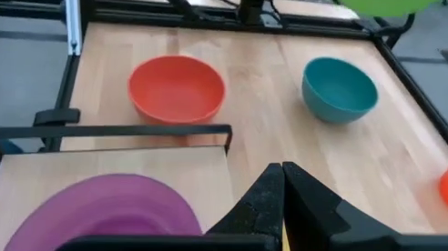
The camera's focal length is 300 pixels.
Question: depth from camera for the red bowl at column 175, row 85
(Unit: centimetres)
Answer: 51.4

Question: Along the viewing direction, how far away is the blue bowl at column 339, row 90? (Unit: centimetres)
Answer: 61.1

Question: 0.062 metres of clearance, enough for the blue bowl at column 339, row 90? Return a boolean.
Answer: false

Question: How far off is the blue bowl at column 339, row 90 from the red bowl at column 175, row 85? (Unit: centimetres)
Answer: 32.9

